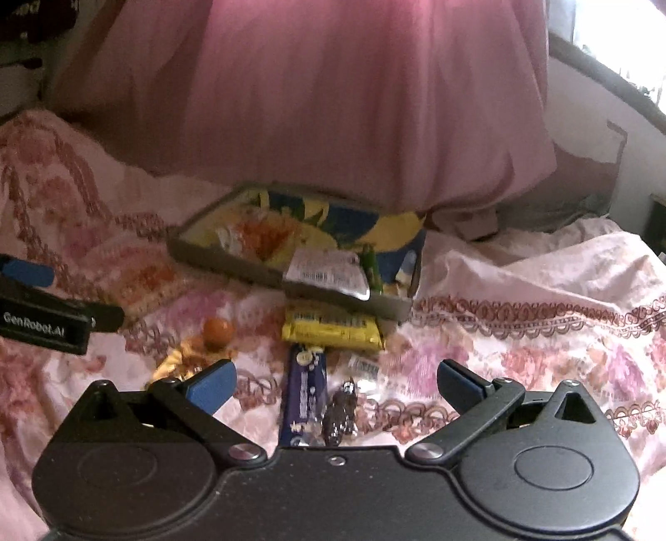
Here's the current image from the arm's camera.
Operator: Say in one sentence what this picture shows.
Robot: A black gripper with blue pads faces a shallow tray and several small packets lying on a pink floral bedspread.
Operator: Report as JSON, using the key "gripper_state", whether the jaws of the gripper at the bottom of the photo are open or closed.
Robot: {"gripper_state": "open"}
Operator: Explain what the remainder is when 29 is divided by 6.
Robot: The remainder is 5, because 6 times 4 is 24 and 29 minus 24 is 5.
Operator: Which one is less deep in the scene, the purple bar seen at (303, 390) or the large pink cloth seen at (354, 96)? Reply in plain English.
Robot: It looks like the purple bar is nearer.
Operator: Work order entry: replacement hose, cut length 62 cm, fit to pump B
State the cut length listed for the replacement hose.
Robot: 62 cm
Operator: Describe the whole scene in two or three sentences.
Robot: A pink floral cloth with decorative brown bands is spread out, and a shallow tray of assorted items rests on it with a few wrapped packets and a small orange round object in front. A plain pink cloth hangs behind the tray, and bright light comes in at the upper right. Black gripper parts are visible along the bottom and at the left edge.
